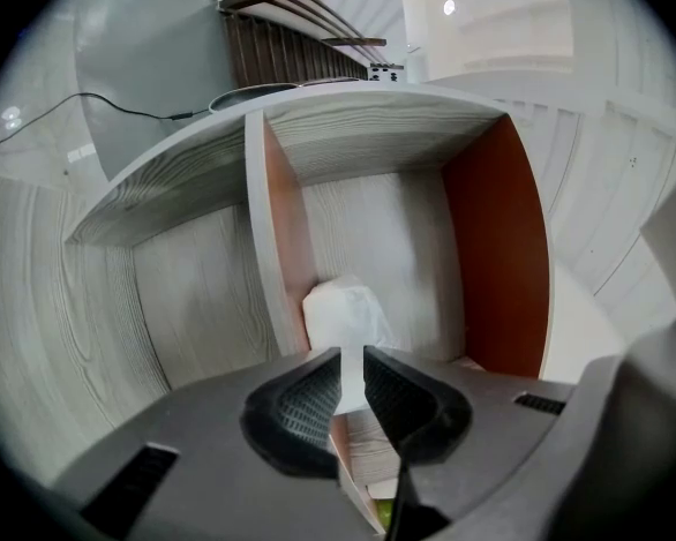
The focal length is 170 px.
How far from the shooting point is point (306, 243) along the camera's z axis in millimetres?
178

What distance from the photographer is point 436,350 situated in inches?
9.09

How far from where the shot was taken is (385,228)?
0.216 metres

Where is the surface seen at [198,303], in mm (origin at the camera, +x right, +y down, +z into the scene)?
(-206, 51, 221)

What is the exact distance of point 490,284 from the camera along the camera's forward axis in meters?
0.167

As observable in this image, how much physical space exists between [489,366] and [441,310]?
0.352 feet

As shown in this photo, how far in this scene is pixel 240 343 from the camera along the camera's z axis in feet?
0.744

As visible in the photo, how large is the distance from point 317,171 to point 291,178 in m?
0.041

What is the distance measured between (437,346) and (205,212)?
389 millimetres

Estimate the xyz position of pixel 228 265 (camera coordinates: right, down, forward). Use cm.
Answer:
(-14.9, -0.5, 21.8)

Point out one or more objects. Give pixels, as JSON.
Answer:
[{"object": "pack", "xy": [343, 310]}]

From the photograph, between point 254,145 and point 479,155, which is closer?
point 254,145

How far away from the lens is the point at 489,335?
0.577ft

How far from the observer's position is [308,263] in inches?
6.69

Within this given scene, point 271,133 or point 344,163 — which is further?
point 344,163

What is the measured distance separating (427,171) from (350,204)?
4.96 inches

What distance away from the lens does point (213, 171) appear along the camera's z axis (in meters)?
0.127
